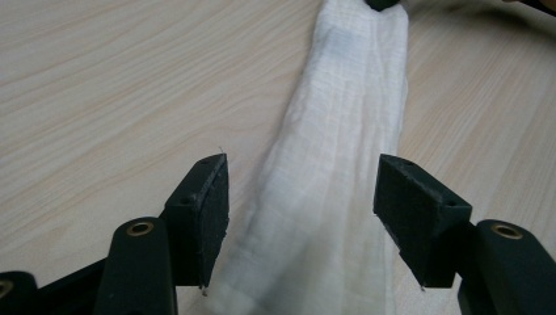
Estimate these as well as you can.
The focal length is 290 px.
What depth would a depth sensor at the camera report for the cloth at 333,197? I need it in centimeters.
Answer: 15.5
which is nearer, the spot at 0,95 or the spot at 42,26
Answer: spot at 0,95
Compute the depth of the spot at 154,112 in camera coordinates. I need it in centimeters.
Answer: 17.6
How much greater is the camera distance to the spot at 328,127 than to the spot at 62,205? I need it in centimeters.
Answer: 4.0
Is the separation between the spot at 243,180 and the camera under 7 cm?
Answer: nope
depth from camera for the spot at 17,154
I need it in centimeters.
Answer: 15.3
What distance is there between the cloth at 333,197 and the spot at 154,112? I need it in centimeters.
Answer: 12.0
